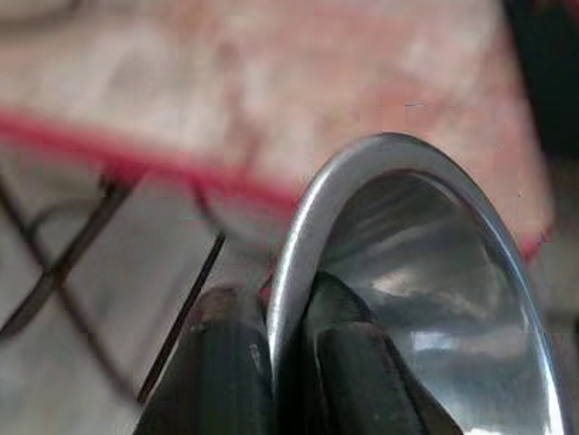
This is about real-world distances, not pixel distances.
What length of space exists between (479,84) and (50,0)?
29.8 centimetres

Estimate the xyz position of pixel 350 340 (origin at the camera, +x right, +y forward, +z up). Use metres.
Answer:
(0.007, 0.071, -0.015)

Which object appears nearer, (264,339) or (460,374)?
(264,339)

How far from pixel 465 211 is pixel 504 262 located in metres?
0.02

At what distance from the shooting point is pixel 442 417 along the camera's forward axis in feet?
0.21

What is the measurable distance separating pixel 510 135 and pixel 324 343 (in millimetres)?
332

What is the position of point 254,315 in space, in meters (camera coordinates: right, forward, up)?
(-0.005, 0.074, -0.013)

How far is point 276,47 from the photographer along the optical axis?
16.21 inches

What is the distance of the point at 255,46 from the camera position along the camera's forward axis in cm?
40.6

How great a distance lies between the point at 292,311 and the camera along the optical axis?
8.1 cm

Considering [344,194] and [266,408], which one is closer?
[266,408]

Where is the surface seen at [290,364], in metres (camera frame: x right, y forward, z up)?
(0.000, 0.077, -0.020)

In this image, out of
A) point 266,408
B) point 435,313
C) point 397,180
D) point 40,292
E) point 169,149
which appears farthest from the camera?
point 40,292

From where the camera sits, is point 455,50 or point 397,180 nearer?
point 397,180

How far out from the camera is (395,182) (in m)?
0.13

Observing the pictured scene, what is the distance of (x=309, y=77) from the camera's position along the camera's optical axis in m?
0.38

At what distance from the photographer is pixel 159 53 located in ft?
1.21

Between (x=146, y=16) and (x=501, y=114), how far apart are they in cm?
25.3

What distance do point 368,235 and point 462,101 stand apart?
11.08 inches

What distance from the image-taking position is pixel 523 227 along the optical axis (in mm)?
290

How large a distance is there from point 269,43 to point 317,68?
0.150 feet

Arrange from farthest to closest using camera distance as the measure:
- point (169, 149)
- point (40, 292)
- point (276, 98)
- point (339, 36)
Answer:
1. point (40, 292)
2. point (339, 36)
3. point (276, 98)
4. point (169, 149)

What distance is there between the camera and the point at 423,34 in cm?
49.9
